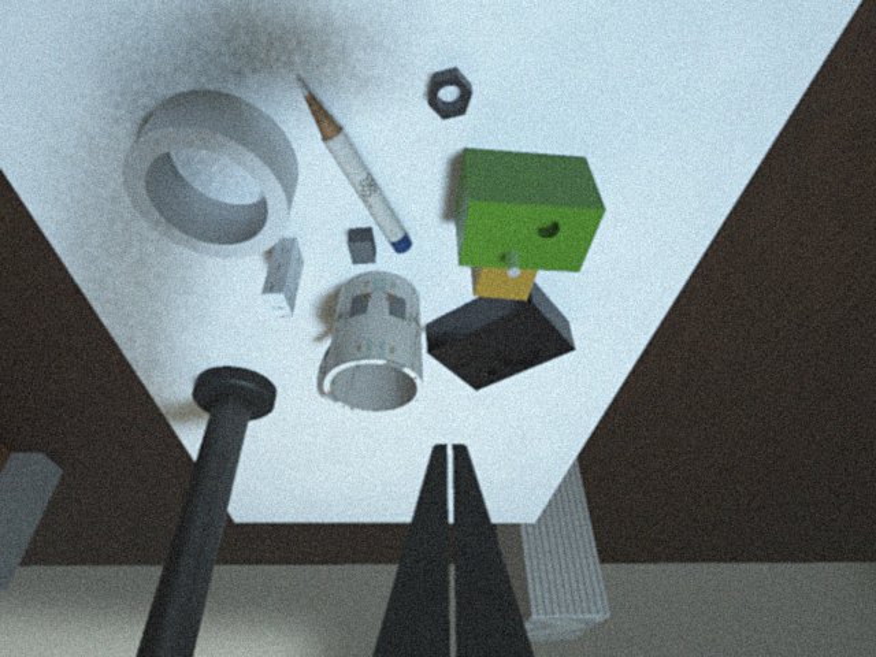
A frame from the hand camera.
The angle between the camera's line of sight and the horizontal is 40 deg.
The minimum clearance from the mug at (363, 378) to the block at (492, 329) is 1.7 cm.
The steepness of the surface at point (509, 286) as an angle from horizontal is 0 deg.
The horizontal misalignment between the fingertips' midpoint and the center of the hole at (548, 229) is 12.9 cm.
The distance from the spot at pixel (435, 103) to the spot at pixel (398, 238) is 11.2 cm.
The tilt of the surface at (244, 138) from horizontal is 89 deg.
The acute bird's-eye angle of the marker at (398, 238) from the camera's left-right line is 67 deg.
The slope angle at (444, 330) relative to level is 90 deg.
